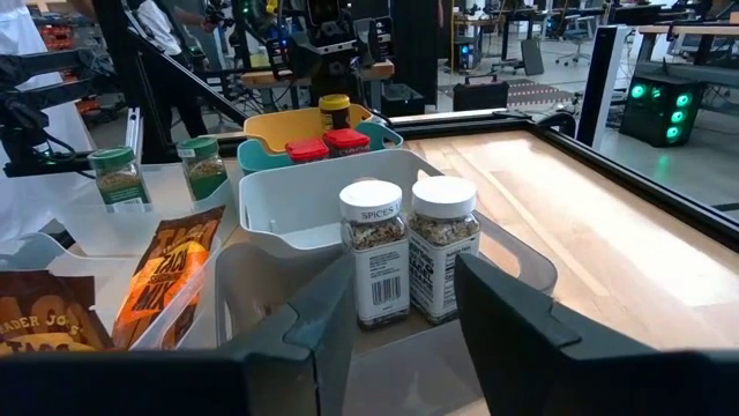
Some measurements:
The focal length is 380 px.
point (476, 66) observed depth ... 4.392 m
point (545, 379) observed depth ... 0.061 m
point (58, 136) observed depth ... 0.811 m
point (692, 200) observed depth ... 0.422 m
point (652, 73) observed depth ... 2.978 m
point (148, 224) observed depth ... 0.437 m
viewer distance to point (537, 82) ... 4.075 m
point-to-point distance point (537, 82)–point (652, 73) ... 1.216 m
